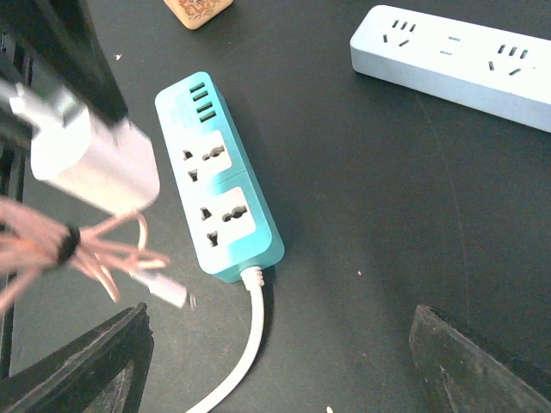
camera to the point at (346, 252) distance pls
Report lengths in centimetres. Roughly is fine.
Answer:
Approximately 22 cm.
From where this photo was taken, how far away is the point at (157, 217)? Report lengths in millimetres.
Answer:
I'd estimate 263 mm.
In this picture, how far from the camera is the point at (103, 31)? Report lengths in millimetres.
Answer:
Close to 369 mm.
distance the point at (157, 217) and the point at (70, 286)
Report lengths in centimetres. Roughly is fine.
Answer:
9 cm
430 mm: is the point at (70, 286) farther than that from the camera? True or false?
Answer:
false
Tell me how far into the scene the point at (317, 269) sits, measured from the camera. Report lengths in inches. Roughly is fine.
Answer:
Approximately 9 in.
